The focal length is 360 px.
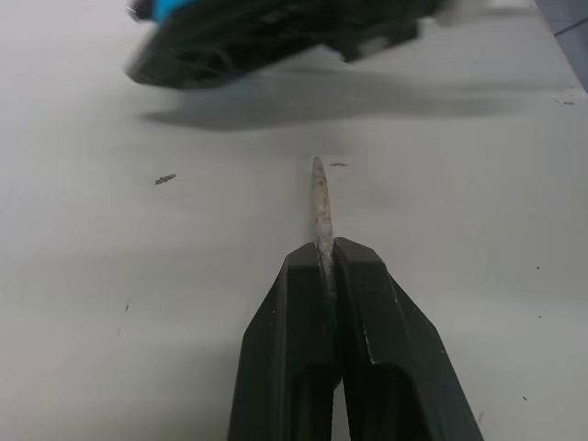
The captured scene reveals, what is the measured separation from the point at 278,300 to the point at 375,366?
21mm

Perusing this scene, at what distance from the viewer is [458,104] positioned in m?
0.139

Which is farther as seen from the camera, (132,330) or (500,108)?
(500,108)

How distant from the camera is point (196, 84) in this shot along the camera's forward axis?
132mm

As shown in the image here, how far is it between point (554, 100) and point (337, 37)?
0.096 metres

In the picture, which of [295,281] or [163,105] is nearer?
[295,281]

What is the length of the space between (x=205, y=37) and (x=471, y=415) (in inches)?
4.42

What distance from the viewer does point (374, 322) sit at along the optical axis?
63 mm

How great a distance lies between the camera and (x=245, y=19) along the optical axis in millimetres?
101

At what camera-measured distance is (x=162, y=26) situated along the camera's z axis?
0.108 metres

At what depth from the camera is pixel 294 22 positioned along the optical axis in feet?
0.344

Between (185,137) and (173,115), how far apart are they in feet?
0.042

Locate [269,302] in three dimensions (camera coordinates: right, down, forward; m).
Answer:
(-0.005, 0.017, 0.071)

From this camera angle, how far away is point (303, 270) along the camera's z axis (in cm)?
7.4

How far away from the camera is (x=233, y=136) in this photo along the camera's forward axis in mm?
131

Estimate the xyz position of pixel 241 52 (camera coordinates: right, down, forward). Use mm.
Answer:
(-17, -52, 113)

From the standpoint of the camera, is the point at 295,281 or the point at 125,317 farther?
the point at 125,317
